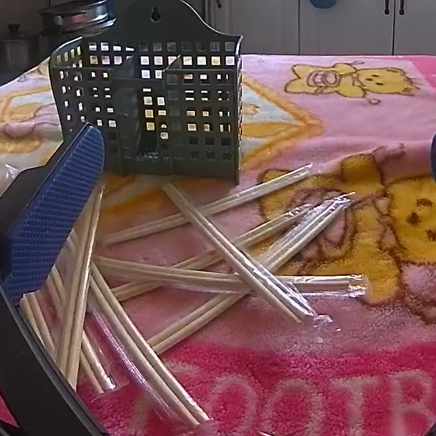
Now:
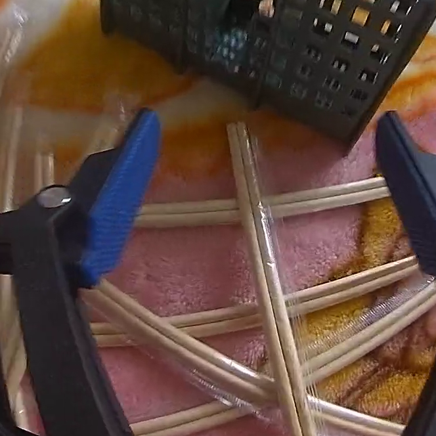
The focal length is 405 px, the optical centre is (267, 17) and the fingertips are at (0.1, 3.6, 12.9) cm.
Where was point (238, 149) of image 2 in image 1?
[173, 194]
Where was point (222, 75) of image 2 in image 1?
[150, 167]
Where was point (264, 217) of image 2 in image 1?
[201, 214]
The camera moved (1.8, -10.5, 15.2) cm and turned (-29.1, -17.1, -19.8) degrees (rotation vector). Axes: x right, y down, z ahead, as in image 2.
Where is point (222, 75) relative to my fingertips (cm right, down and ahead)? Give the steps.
Same point in image 1: (150, 167)
Lens distortion: too large to triangulate
Depth by eye ≈ 22.6 cm
Right of the camera = (x - centre x) · depth / focal length = (222 - 267) · 22.6 / 405 = -2.5 cm
Down from the camera = (y - centre y) · depth / focal length = (75 - 17) · 22.6 / 405 = 3.2 cm
Offset = (right, down, depth) - fingertips = (-2.5, 3.2, 22.6) - (0.1, 3.6, 12.9) = (-2.6, -0.4, 9.7) cm
Would closing now pinch that exact spot? no
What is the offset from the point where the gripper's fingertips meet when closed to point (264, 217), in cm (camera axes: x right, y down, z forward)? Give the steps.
Same point in image 1: (201, 214)
Lens distortion: noticeable, but triangulation still works here
With the camera's turn undone = (201, 214) rotated by (29.1, 17.1, 19.8) degrees = (301, -14)
Disparity in y = -14 - 217 = -231 px
Pixels from centre = -14 - 17 = -31 px
Depth = (focal length · move down - pixels from centre · move ahead) / disparity = (405 · (-10.5) - (-31) · 15.2) / (-231) = (-4252.5 - (-471.2)) / (-231) = -3781.3 / (-231) = 16.4 cm
Right of the camera ≈ -0.1 cm
Down from the camera ≈ 8.8 cm
Offset = (right, down, depth) - fingertips = (-0.1, 8.8, 16.4) - (0.1, 3.6, 12.9) = (-0.2, 5.2, 3.5) cm
Would closing now pinch that exact spot? no
